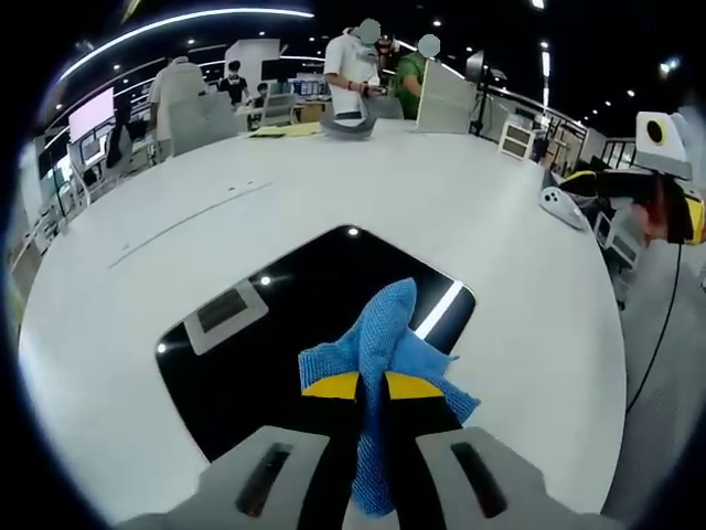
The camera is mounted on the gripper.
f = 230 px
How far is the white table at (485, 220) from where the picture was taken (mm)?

Approximately 309 mm.

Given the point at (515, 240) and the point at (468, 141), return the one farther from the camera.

The point at (468, 141).

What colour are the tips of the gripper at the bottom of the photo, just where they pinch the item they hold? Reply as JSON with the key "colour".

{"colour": "yellow"}

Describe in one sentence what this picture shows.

A gripper holds a blue cloth over a glossy black panel on a white table, with people standing and working in a large office-like room behind it.

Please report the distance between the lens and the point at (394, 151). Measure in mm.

Approximately 539 mm.

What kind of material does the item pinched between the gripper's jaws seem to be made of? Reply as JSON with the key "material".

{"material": "fabric"}

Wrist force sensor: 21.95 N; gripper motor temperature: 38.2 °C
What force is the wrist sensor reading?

21.95 N

